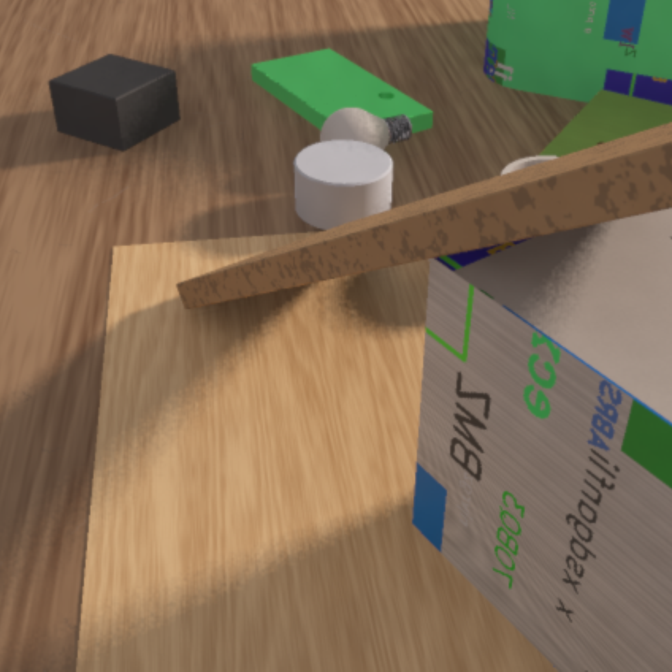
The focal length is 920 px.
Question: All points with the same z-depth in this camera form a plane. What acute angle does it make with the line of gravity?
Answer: 38 degrees

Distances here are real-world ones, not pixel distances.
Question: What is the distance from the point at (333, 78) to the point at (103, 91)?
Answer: 13.6 cm

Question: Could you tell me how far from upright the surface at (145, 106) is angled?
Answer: 0 degrees

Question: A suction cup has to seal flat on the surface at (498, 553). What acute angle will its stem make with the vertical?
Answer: 90 degrees

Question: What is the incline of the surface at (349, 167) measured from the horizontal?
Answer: 0 degrees

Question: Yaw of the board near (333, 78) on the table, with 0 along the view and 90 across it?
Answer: 32 degrees

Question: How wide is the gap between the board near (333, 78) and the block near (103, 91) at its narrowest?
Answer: 6.1 cm

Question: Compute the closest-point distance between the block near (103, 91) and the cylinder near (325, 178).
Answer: 10.3 cm

